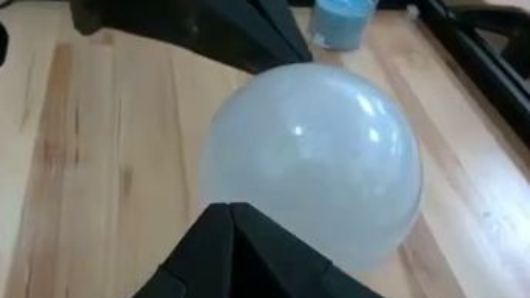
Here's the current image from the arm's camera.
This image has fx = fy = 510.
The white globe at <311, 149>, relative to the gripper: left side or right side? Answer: right
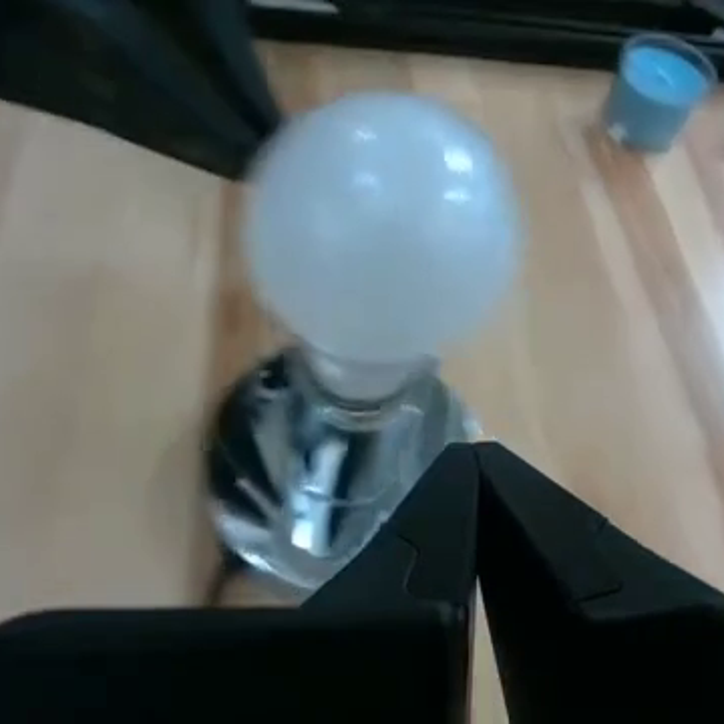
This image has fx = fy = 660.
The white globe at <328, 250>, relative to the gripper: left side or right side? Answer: left
